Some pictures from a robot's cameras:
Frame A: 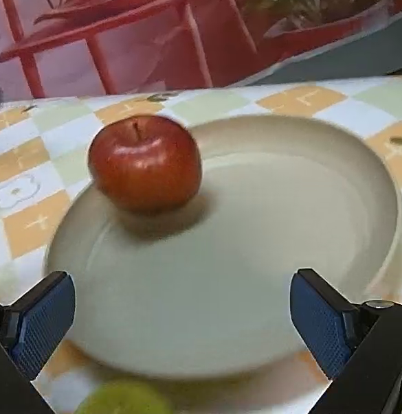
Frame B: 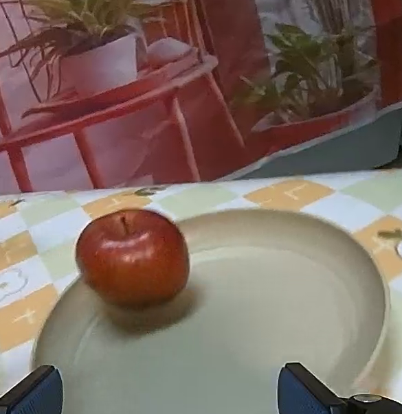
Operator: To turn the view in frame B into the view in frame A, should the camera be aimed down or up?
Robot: Down.
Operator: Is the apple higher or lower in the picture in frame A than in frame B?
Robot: Higher.
